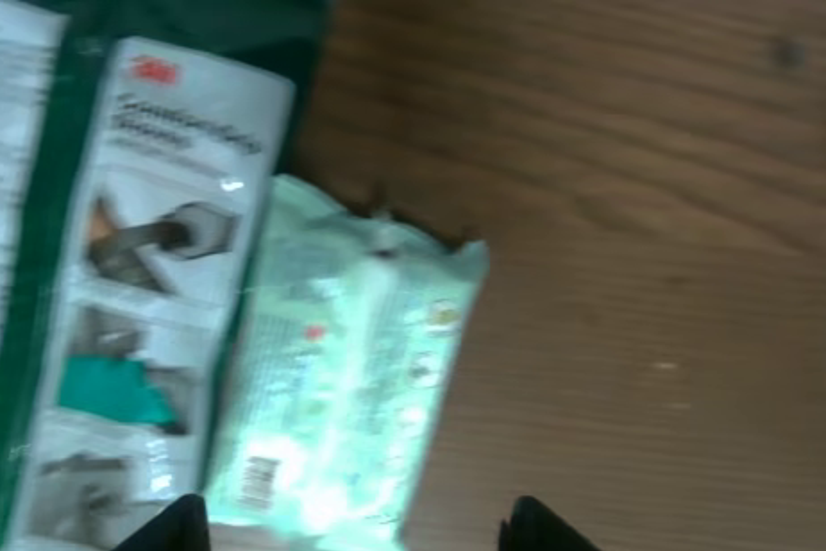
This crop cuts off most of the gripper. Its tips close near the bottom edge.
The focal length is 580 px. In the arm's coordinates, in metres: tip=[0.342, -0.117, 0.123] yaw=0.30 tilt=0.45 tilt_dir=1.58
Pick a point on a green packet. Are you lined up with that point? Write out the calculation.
Green packet: at (360, 288)
Spot straight below the gripper: (305, 409)
Gap right in the picture: about 0.018 m
Gap up in the picture: about 0.042 m
Picture right, in the arm's axes = (cos(yaw), sin(yaw)) = (cos(0.30), sin(0.30)) = (0.955, 0.296)
Picture up, in the arm's axes = (-sin(yaw), cos(yaw)) = (-0.296, 0.955)
Move = gap right * picture right + gap up * picture up = 0.018 * (0.955, 0.296) + 0.042 * (-0.296, 0.955) = (0.005, 0.045) m
Target = tip + move = (0.342, -0.117) + (0.005, 0.045) = (0.347, -0.072) m
Distance to move = sqrt(0.005^2 + 0.045^2) = 0.045 m
Lined up (within 0.02 m)? 0.045 >= 0.02, so no
